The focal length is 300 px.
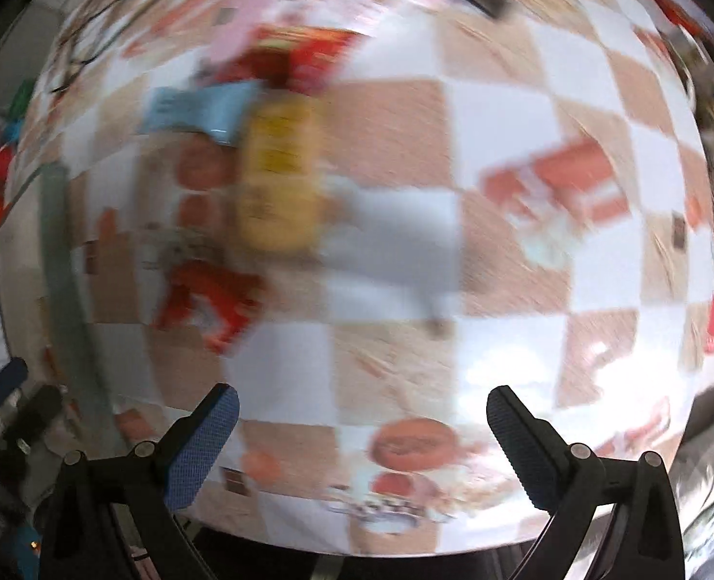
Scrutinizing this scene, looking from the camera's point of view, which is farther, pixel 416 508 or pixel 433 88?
pixel 416 508

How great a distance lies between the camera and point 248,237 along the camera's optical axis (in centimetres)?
13.5

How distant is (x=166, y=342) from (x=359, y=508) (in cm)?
15.9

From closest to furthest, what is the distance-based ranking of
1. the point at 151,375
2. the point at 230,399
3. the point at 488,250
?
the point at 230,399 → the point at 488,250 → the point at 151,375

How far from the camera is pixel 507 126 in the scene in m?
0.112

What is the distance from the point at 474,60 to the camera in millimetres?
107

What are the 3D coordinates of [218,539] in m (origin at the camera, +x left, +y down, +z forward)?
(0.126, 0.223, 0.177)

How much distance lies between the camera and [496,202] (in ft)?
0.391

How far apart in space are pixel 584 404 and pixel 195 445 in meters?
0.191

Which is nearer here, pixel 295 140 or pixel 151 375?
pixel 295 140

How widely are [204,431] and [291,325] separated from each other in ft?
0.235

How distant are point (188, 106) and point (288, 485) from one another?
0.234 m

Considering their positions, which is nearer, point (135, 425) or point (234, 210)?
point (234, 210)

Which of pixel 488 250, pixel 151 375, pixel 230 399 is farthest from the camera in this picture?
pixel 151 375

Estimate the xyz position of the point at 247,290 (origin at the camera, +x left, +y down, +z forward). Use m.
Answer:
(0.053, 0.000, 0.139)

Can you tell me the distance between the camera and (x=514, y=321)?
0.417ft

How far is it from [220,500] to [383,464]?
0.137 m

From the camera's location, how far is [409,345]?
13.5 centimetres

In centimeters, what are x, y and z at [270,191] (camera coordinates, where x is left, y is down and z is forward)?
(3.6, -4.1, 11.6)

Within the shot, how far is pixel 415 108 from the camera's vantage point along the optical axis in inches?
4.58

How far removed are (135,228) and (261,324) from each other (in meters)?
0.103

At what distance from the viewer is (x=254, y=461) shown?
6.20 inches

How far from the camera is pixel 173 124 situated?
0.422 ft
